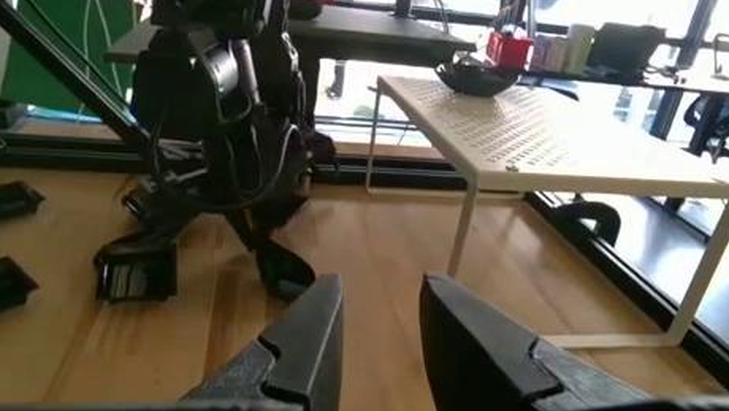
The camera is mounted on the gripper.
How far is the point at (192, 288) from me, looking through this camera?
Approx. 17.4 in.
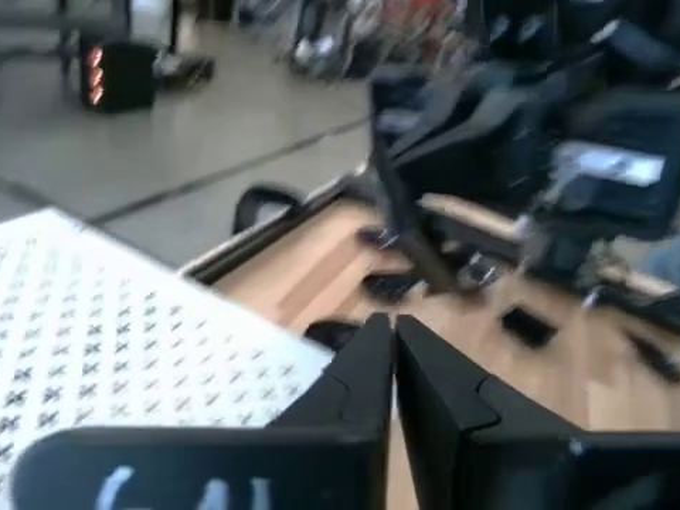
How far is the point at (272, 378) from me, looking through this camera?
Approx. 8.0 in.
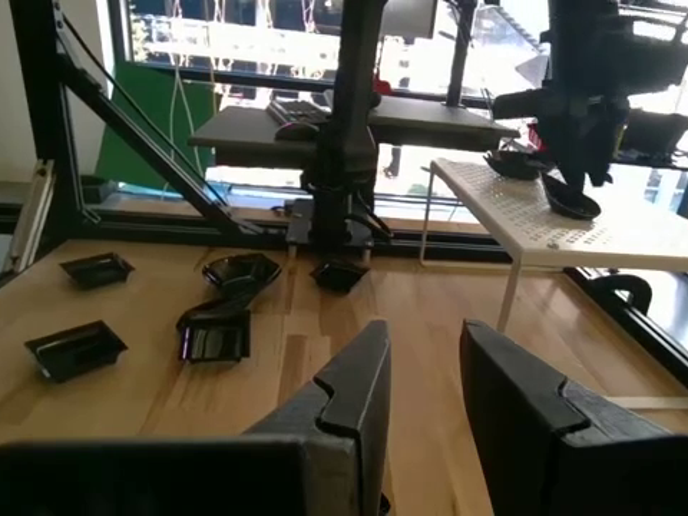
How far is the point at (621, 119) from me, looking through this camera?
Approx. 15.6 in.
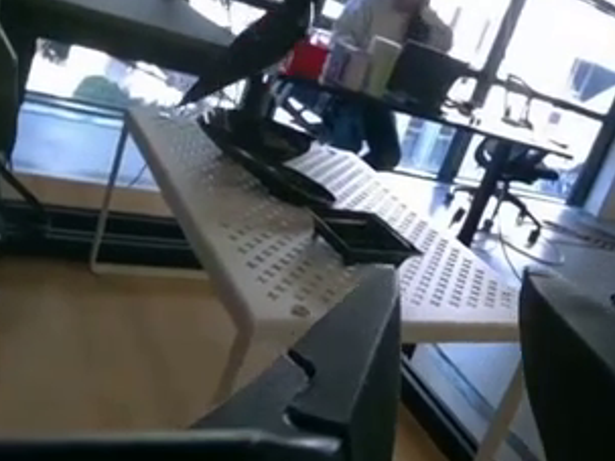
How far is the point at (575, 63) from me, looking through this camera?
Approx. 169.3 in.
